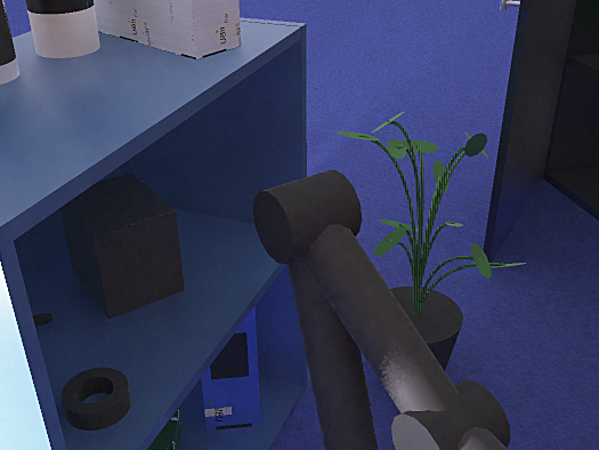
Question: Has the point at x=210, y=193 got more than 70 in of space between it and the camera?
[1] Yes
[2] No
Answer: [2]

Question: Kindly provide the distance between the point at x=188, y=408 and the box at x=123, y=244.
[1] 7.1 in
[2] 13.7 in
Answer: [2]

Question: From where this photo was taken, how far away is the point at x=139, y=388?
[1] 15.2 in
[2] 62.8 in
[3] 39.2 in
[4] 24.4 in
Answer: [4]

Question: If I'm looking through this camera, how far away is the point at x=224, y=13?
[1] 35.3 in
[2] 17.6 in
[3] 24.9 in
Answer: [3]

